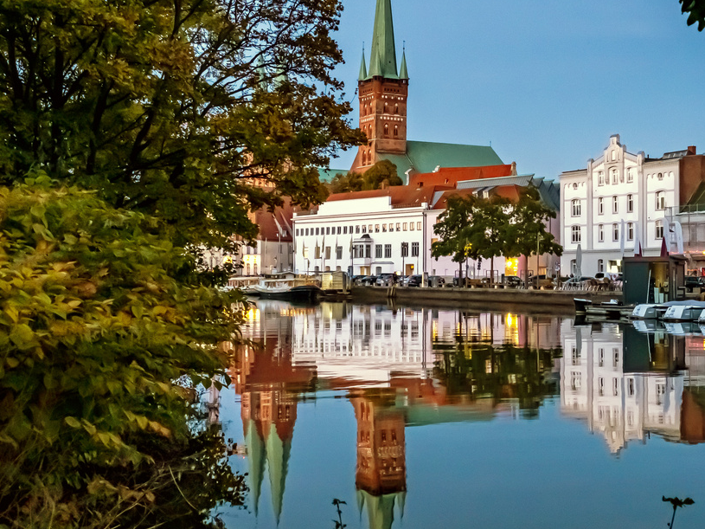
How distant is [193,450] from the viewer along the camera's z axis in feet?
44.8

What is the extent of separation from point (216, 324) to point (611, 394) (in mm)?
11275

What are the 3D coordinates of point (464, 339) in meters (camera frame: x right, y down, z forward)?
(4.17, 2.78, 38.65)

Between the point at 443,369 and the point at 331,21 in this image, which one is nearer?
the point at 331,21

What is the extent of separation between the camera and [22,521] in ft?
23.5

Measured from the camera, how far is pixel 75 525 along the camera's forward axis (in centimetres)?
716

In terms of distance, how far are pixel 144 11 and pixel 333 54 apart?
4.72 metres

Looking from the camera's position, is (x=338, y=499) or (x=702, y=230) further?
(x=702, y=230)

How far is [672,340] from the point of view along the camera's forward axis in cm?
3505

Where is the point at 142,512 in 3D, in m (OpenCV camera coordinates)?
(-1.90, 2.26, 9.93)

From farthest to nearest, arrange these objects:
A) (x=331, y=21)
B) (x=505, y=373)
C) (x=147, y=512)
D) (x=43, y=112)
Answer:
1. (x=505, y=373)
2. (x=331, y=21)
3. (x=43, y=112)
4. (x=147, y=512)

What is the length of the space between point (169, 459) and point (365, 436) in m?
3.70

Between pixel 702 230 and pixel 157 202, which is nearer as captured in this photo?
pixel 157 202

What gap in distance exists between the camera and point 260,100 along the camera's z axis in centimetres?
1549

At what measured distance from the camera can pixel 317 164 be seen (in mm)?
16216

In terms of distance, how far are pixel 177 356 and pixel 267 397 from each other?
12587 mm

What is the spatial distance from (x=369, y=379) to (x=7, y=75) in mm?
12063

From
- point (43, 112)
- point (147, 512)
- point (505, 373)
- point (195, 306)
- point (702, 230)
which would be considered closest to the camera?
point (147, 512)

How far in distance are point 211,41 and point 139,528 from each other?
33.6ft

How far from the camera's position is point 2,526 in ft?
21.7

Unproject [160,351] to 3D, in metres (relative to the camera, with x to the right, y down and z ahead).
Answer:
(-1.33, 0.61, 7.57)

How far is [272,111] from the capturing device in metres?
14.9

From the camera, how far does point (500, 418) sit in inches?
686
